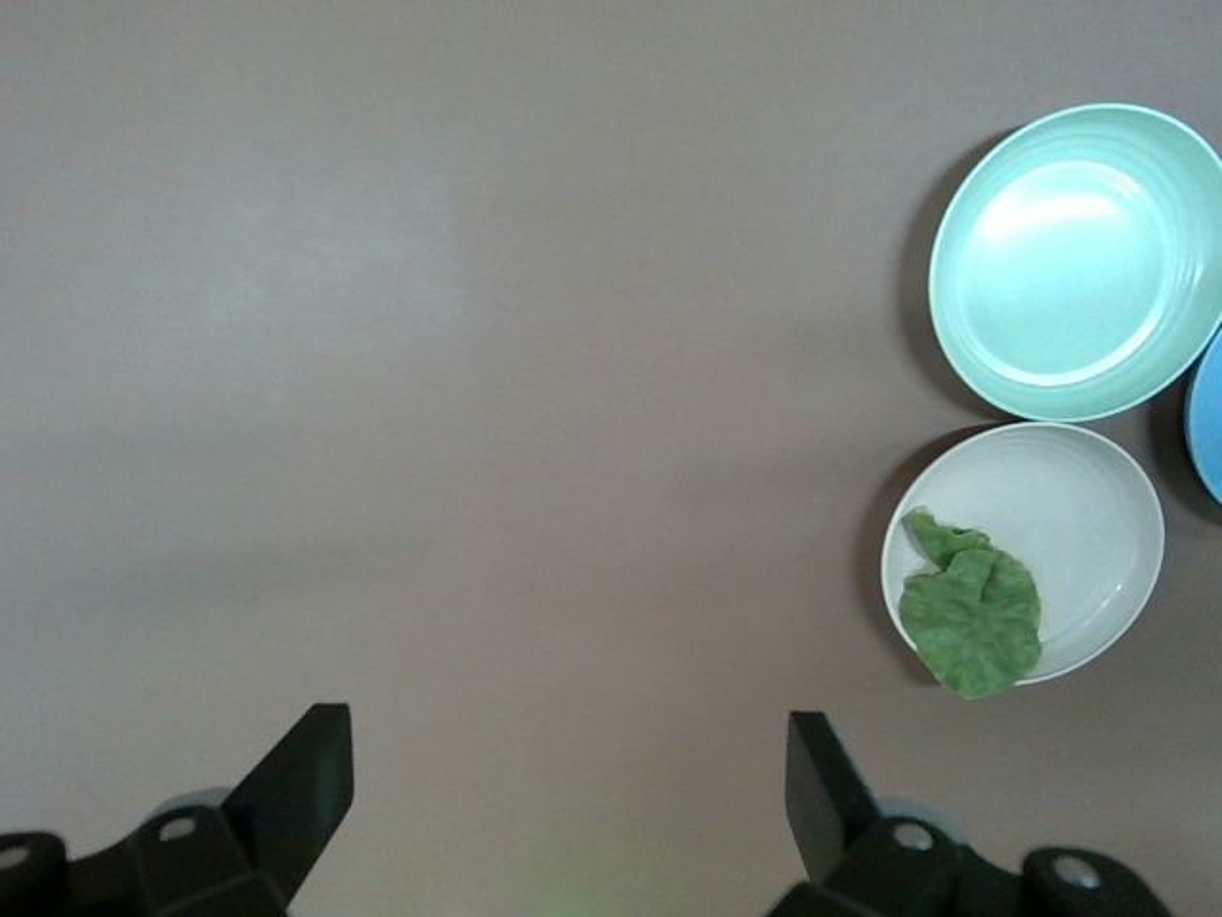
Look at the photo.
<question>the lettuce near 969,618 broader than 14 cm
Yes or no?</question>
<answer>no</answer>
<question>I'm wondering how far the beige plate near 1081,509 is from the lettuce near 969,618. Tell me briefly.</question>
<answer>roughly 11.2 cm</answer>
